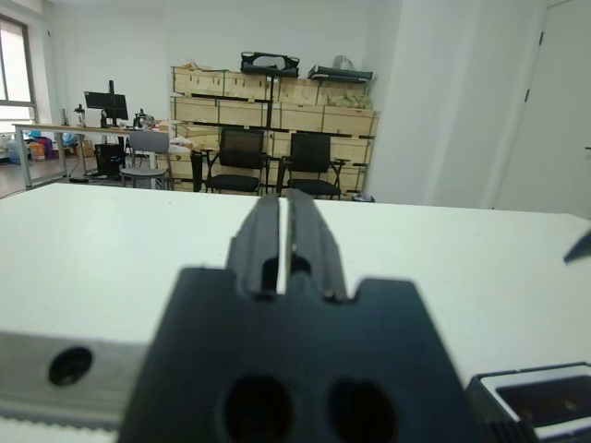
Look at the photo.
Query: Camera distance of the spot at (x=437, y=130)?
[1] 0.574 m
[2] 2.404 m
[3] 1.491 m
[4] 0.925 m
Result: [2] 2.404 m
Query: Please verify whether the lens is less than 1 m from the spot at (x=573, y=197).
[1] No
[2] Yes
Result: [1] No
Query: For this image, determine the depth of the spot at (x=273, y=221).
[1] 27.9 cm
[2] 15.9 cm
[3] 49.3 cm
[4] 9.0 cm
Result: [4] 9.0 cm
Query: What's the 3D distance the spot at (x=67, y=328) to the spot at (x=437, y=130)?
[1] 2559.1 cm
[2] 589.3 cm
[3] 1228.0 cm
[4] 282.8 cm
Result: [4] 282.8 cm
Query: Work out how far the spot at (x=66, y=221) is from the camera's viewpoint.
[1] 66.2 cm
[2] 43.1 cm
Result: [2] 43.1 cm
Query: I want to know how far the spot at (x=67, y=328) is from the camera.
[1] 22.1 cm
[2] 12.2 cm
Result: [1] 22.1 cm
